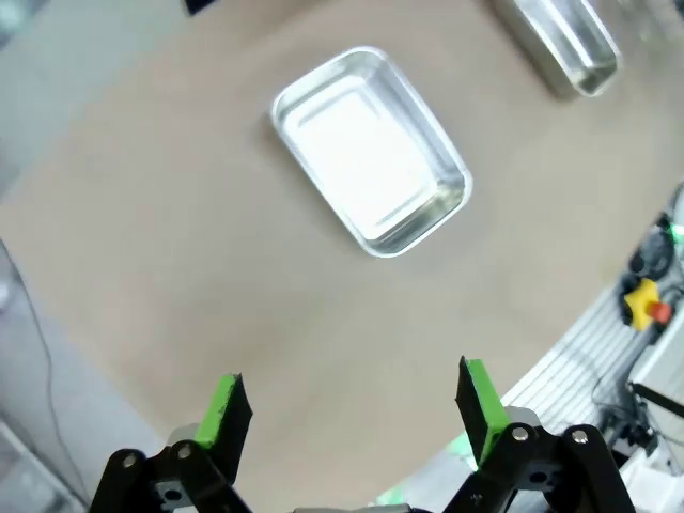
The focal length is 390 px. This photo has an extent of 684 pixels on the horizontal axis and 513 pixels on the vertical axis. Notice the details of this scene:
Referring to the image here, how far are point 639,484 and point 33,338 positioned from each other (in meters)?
1.757

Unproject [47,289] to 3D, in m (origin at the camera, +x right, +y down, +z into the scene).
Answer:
(-0.334, 0.031, 0.350)

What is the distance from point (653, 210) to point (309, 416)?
622mm

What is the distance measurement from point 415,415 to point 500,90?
41.7cm

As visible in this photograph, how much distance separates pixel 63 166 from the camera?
0.340 meters

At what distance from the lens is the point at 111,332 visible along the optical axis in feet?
1.217

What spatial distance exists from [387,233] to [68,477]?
147.0 centimetres

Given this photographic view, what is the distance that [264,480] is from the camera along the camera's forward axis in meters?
0.425

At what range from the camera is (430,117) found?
1.140ft

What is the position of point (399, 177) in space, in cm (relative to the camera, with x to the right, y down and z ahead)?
(6.2, -9.1, 41.0)

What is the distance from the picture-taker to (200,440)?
0.098 m

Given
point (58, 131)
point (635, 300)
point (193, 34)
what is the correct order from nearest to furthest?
point (193, 34)
point (635, 300)
point (58, 131)

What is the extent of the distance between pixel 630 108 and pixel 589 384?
553 millimetres

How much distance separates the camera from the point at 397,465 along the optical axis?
0.456m

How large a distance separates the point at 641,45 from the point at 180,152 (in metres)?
0.764

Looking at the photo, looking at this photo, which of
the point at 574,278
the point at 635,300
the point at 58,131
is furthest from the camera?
the point at 58,131

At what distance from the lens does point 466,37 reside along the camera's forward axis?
40.6cm

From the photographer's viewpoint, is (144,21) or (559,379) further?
(144,21)

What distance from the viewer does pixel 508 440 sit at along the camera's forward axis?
91 mm

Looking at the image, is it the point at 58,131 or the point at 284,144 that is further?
the point at 58,131

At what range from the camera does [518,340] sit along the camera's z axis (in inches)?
18.27

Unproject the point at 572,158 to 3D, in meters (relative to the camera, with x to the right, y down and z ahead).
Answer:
(0.313, -0.141, 0.450)

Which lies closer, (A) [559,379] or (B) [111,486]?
(B) [111,486]
